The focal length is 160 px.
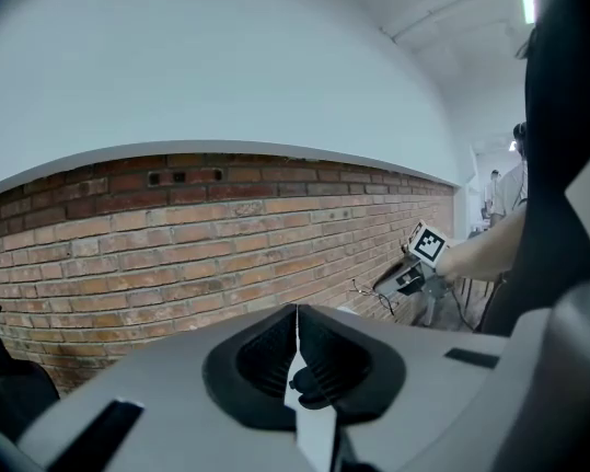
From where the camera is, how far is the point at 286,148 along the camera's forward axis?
1.529 ft

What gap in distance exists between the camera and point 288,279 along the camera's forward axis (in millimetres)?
639

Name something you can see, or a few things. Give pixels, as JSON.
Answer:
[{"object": "glasses", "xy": [360, 288]}]

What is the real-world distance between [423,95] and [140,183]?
2205mm

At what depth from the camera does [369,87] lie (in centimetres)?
61.5

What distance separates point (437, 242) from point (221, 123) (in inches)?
22.21

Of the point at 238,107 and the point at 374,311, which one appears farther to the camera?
the point at 374,311

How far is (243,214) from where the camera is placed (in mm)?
535

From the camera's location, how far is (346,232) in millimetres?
775

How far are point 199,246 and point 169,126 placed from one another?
0.348 m

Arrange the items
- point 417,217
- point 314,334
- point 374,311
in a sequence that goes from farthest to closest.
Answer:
point 417,217 → point 374,311 → point 314,334

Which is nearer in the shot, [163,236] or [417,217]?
[163,236]

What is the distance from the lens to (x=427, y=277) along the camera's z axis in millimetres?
295

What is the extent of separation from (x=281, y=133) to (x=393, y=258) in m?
1.027

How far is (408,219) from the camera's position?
3.638ft

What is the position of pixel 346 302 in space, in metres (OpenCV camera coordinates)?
(0.268, 0.351, 0.818)

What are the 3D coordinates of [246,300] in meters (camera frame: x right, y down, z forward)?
(-0.171, 0.234, 0.562)

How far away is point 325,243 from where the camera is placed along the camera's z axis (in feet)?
2.350
